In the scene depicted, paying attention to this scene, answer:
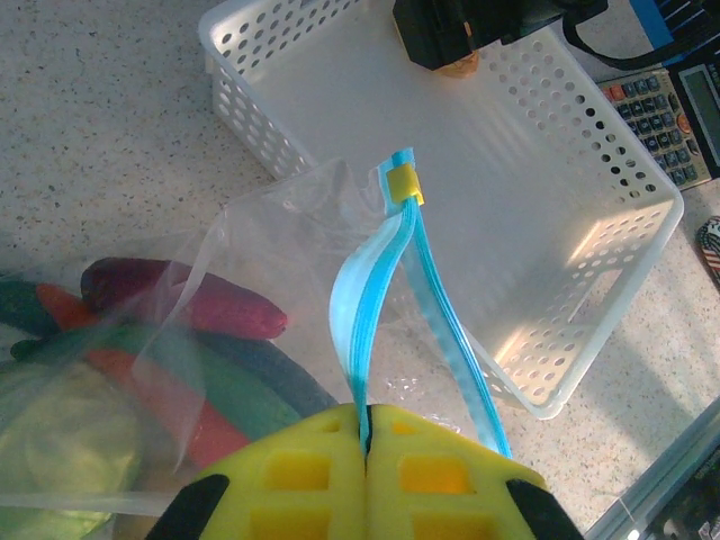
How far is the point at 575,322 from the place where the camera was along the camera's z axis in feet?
1.31

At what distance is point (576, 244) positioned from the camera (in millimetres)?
435

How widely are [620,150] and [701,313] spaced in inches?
9.27

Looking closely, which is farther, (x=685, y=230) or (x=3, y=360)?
(x=685, y=230)

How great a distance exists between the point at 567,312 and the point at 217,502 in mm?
364

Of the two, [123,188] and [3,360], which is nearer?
[3,360]

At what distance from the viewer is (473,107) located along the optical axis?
16.56 inches

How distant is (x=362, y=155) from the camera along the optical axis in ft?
1.21

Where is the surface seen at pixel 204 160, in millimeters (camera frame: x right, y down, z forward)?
(-116, -81, 325)

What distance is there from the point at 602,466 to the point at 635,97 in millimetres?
394

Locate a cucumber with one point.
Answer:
[225, 383]

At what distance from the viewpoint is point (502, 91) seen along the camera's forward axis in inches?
16.67

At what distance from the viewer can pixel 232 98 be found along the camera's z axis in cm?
27.8

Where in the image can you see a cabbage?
[68,439]

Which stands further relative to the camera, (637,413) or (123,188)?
(637,413)

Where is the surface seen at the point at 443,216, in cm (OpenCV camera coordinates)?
(7.4, -4.7, 38.7)

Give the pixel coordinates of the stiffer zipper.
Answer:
(360, 304)

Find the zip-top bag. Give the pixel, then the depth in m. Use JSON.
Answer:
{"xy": [259, 225], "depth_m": 0.325}

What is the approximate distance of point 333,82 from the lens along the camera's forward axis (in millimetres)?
372

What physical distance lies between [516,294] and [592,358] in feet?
0.33

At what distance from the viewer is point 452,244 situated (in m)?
0.39
